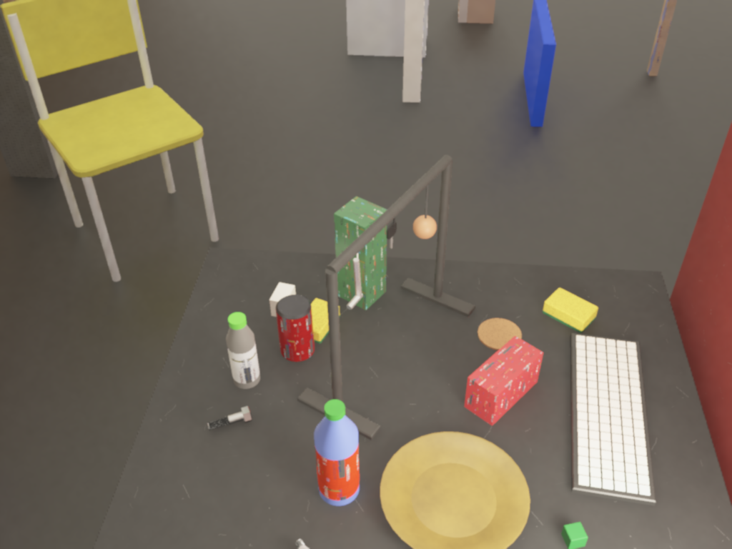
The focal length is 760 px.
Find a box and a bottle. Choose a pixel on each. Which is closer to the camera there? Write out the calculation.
Box: pixel (502, 379), depth: about 131.9 cm
Bottle: pixel (337, 455), depth: about 114.0 cm
Depths: 114.0 < 131.9
Closer: bottle
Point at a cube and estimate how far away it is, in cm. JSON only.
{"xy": [574, 535], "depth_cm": 115.6}
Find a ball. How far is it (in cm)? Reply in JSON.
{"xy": [424, 226], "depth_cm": 137.2}
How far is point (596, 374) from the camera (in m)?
1.414
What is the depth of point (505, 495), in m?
1.231
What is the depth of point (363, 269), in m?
1.498
